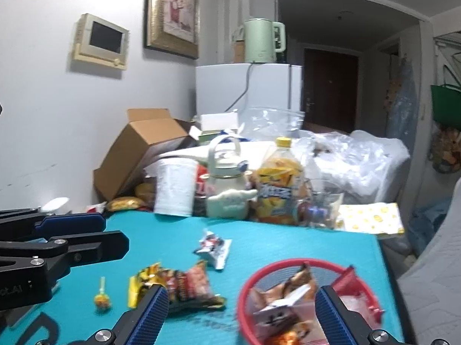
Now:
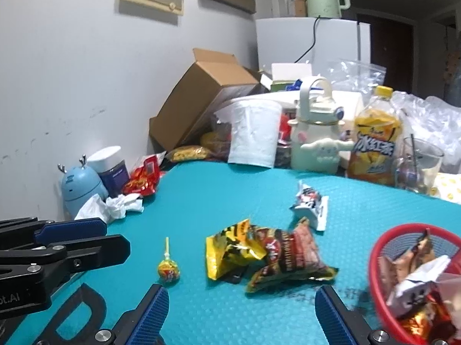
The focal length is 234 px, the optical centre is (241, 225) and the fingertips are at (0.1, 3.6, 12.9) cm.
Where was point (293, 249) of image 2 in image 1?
[186, 285]
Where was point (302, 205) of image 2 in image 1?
[203, 249]
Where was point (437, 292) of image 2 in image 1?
[296, 314]
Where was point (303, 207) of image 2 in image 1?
[203, 251]
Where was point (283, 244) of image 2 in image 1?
[178, 281]
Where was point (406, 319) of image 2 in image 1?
[276, 335]
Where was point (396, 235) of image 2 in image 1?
[273, 270]
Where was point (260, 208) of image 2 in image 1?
[173, 253]
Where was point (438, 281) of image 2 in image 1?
[295, 305]
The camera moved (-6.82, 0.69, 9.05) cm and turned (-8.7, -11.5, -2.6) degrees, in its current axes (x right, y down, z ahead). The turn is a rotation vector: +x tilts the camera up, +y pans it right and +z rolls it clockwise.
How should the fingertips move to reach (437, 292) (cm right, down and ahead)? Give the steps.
In image 1: (296, 314)
Lens distortion: too large to triangulate
Depth by eye ≈ 16.4 cm
Right of the camera ≈ 19.3 cm
Down from the camera ≈ 6.7 cm
Offset = (right, down, depth) - fingertips = (19.3, 6.7, 16.4) - (0.1, 3.6, 12.9) = (19.2, 3.1, 3.5) cm
Between the fingers? no
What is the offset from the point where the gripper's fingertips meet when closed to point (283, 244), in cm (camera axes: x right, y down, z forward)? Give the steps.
In image 1: (178, 281)
Lens distortion: too large to triangulate
Depth by eye ≈ 23.3 cm
Right of the camera = (x - centre x) · depth / focal length = (283 - 241) · 23.3 / 234 = 4.2 cm
Down from the camera = (y - centre y) · depth / focal length = (244 - 225) · 23.3 / 234 = 1.9 cm
Offset = (right, down, depth) - fingertips = (4.2, 1.9, 23.3) - (0.1, 3.6, 12.9) = (4.1, -1.7, 10.4) cm
Between the fingers? no
